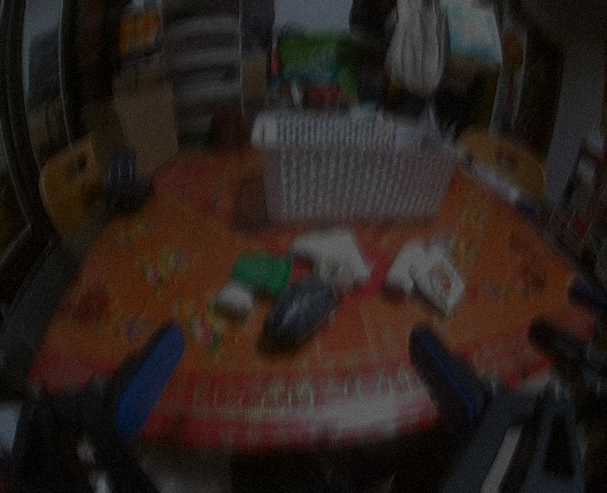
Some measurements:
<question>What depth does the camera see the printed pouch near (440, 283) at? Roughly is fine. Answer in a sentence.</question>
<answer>It's roughly 26 cm from the lens.</answer>
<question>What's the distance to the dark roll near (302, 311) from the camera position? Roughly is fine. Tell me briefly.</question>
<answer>Around 21 cm.</answer>
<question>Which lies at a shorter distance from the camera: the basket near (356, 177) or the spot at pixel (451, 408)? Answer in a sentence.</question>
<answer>The spot at pixel (451, 408) is nearer.</answer>
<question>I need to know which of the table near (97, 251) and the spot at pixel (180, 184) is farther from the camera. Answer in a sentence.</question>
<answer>I'd go with the spot at pixel (180, 184).</answer>
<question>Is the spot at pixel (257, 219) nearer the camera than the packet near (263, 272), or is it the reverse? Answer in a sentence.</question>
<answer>It looks like the packet near (263, 272) is nearer.</answer>
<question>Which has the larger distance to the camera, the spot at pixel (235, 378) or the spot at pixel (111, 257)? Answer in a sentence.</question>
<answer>The spot at pixel (111, 257) is deeper.</answer>
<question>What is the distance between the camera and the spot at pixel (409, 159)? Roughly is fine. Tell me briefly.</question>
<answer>31 cm or so.</answer>
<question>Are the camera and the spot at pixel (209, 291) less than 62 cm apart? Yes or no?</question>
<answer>Yes.</answer>
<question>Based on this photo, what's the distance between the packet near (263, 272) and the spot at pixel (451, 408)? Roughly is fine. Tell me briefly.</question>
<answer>Around 23 cm.</answer>
